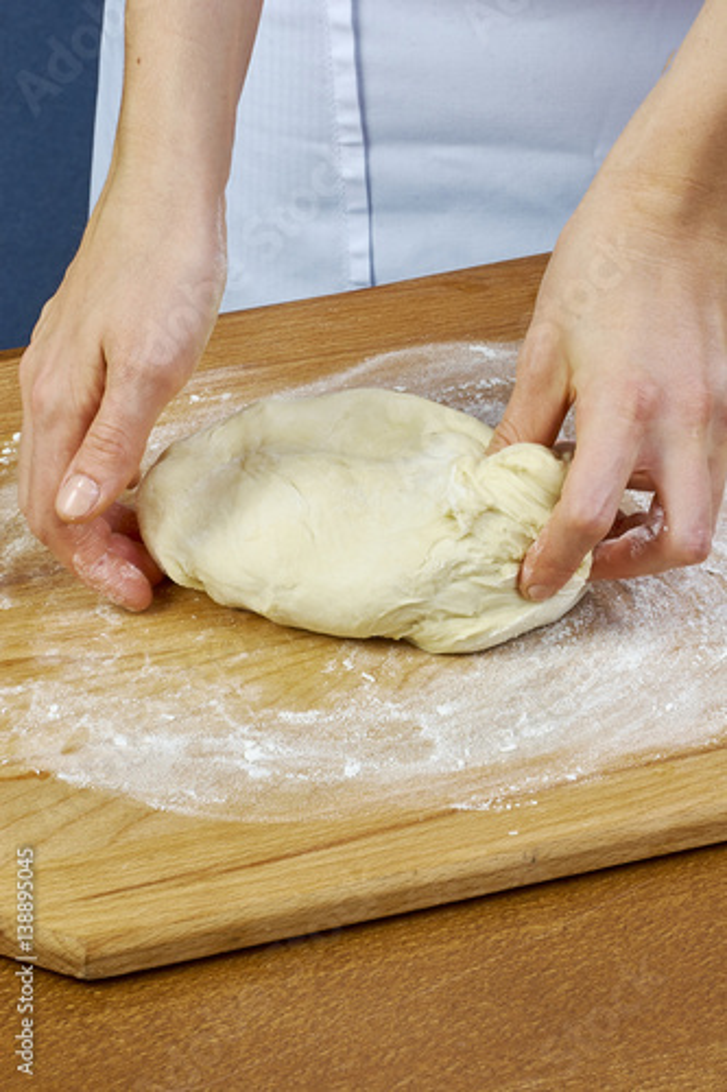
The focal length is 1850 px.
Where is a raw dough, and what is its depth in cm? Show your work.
Location: (356, 520)
Endpoints: (142, 490), (588, 560)
Apparent span = √((588 - 142)² + (560 - 490)²) = 451 px
Real span ≈ 20.0 cm
Distance from the camera = focal length · real span / apparent span = 1850 · 20.0 / 451 = 82.0 cm
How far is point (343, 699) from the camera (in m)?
0.797
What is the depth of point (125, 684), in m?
0.805
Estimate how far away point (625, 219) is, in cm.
78.1
